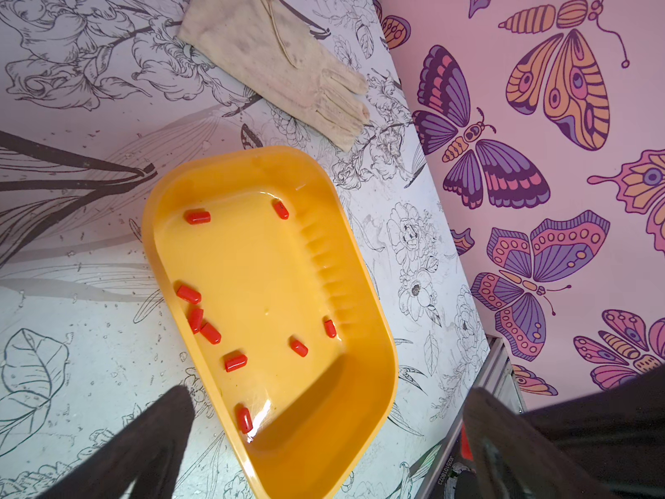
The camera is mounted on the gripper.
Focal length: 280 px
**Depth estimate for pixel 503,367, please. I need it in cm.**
58.3

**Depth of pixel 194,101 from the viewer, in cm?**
26.1

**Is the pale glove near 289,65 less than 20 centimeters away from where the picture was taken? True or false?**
false

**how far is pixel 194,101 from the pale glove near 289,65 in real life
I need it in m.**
0.139

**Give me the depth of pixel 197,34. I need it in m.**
0.263

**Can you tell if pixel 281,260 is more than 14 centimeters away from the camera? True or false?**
true

